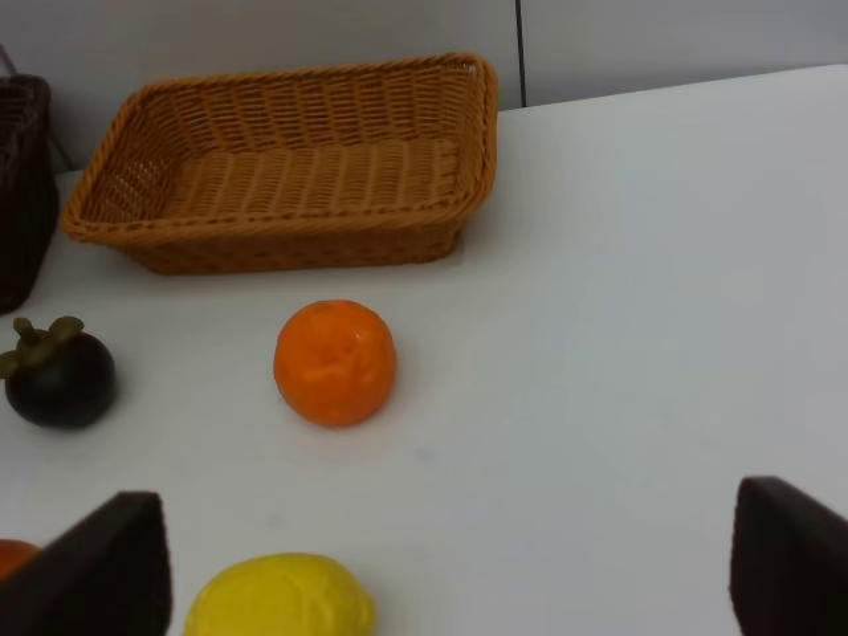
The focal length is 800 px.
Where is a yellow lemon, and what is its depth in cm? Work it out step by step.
Pixel: (286, 595)
Edges: (199, 594), (366, 594)
Span in pixels = 366 - 199 = 167 px
Real span ≈ 7.3 cm
Depth = focal length × real span / span in pixels = 800 × 7.3 / 167 = 35.0 cm
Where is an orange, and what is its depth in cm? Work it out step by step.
Pixel: (334, 358)
Edges: (335, 301), (335, 427)
Span in pixels = 427 - 301 = 126 px
Real span ≈ 7.3 cm
Depth = focal length × real span / span in pixels = 800 × 7.3 / 126 = 46.3 cm
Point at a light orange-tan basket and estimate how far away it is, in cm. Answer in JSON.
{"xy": [334, 166], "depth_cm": 65.0}
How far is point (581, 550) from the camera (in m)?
0.40
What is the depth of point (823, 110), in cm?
62.4
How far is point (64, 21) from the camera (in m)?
0.64
